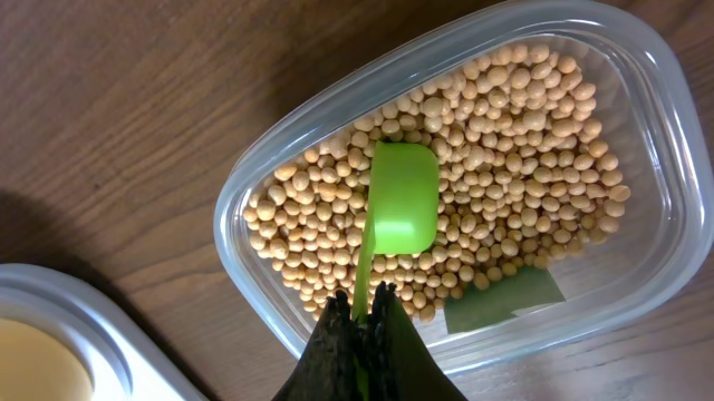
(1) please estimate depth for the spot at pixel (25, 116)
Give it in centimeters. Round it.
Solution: 21 centimeters.
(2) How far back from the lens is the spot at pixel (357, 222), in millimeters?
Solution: 144 millimeters.
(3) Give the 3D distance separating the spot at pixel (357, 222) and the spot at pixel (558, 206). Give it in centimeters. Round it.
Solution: 8 centimeters.
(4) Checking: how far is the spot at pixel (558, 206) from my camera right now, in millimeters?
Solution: 145 millimeters.
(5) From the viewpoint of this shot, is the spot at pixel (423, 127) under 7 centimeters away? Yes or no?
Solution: No.
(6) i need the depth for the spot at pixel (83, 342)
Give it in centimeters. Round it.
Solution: 23 centimeters.
